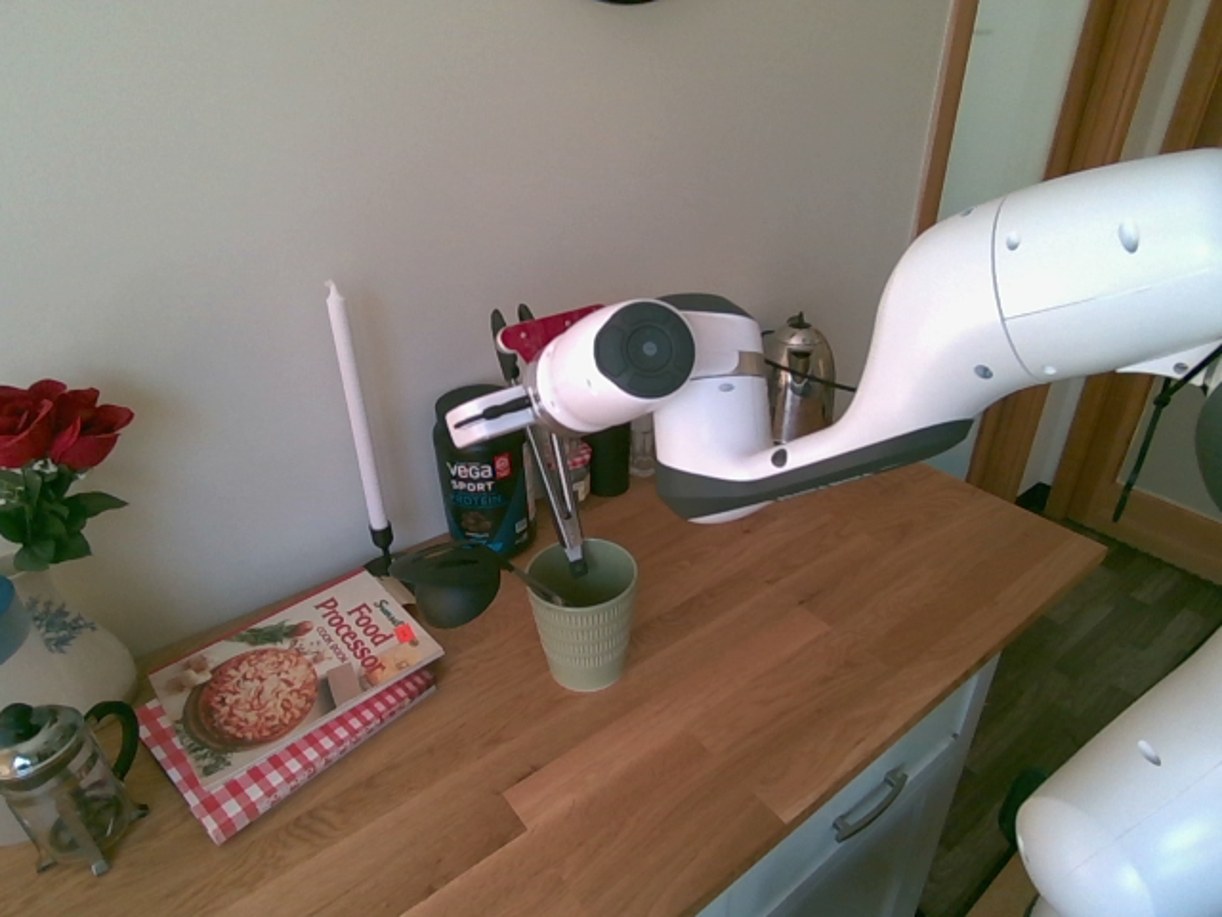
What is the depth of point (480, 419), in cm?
64.5
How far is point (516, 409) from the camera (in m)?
0.655
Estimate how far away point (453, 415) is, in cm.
69.2
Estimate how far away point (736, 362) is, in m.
0.587
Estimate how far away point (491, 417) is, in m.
0.647
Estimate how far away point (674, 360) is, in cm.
53.1
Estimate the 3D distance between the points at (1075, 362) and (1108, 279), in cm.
5.6
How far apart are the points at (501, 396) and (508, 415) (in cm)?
1.8
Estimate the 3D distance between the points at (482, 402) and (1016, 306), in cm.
42.0
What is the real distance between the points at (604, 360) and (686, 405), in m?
0.095
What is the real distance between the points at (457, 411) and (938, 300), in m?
0.414
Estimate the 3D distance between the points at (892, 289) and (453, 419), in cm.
40.1
